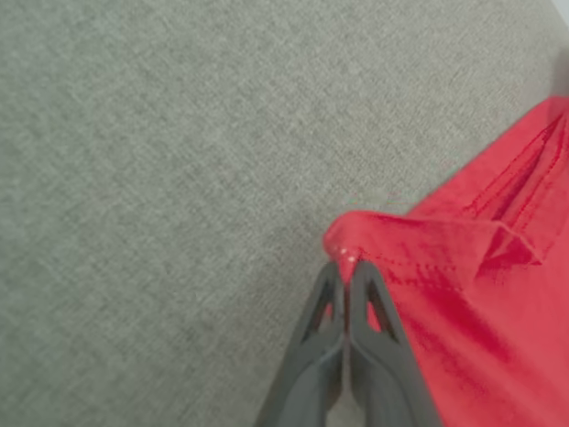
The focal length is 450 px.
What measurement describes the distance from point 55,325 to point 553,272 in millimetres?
167

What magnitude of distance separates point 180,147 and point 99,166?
0.020 metres

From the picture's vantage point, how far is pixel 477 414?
129 mm

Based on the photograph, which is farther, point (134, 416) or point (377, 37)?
point (377, 37)

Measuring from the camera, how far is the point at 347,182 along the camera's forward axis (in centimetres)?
13.9

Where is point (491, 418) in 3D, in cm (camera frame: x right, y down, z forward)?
(6.4, 6.4, 12.9)

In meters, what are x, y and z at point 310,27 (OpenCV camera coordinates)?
(0.009, -0.063, 0.152)

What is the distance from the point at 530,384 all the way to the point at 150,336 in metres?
0.120

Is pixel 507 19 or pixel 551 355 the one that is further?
pixel 507 19

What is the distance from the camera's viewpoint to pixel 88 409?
9.9 centimetres

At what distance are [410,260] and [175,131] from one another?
7.5cm

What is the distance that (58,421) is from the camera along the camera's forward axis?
0.318 feet

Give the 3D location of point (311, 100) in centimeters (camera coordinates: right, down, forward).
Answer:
(0.9, -3.6, 14.2)

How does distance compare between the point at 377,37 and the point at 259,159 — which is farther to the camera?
the point at 377,37

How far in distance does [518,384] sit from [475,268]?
0.138ft

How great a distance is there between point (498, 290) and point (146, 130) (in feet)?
0.402

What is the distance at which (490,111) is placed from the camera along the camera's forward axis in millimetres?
186

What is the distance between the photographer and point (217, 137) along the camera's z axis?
0.125m

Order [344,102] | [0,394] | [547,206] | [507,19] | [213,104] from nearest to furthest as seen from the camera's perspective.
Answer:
[0,394] < [213,104] < [344,102] < [547,206] < [507,19]

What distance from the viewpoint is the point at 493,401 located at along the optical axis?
13.0 cm

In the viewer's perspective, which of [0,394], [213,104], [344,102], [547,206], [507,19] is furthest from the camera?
[507,19]

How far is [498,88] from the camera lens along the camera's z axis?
0.195 m

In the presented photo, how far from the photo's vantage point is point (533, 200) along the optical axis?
173 mm
